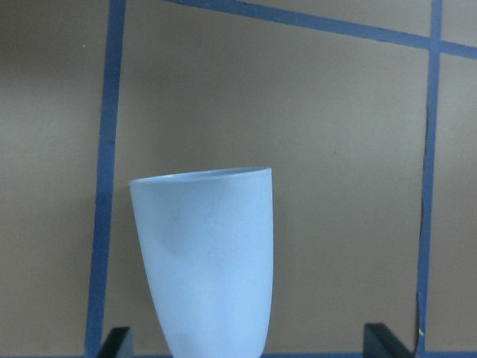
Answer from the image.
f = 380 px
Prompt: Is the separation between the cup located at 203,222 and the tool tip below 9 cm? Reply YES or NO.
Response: YES

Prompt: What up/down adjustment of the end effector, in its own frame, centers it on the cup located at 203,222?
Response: 4.3 cm up

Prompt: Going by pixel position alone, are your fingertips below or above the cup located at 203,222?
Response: below

